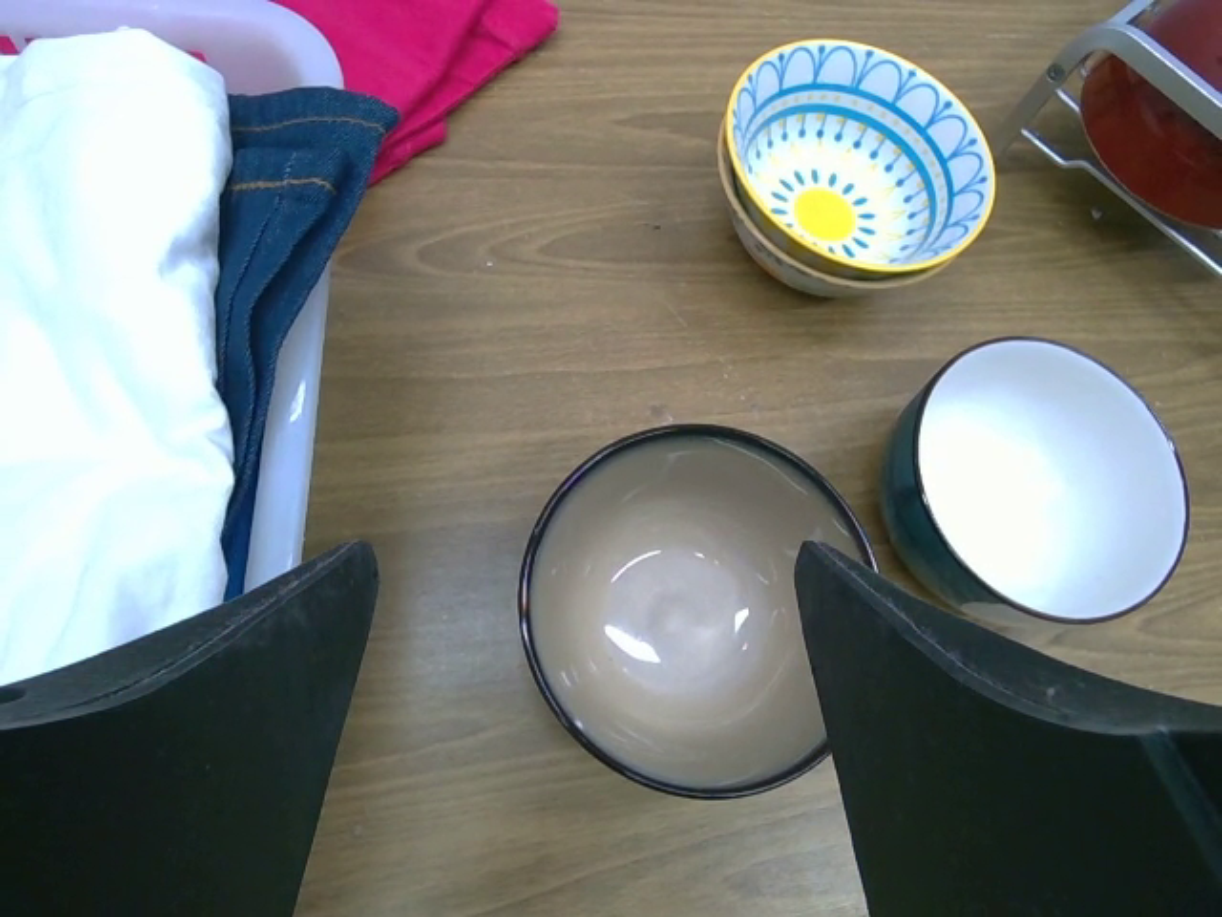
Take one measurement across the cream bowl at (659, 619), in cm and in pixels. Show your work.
True size ≈ 12.2 cm
Opposite edges: (642, 784), (732, 430)
Apparent size = sqrt((732 - 642)^2 + (784 - 430)^2) = 365 px
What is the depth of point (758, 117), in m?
0.337
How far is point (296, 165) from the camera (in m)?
0.219
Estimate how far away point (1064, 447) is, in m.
0.317
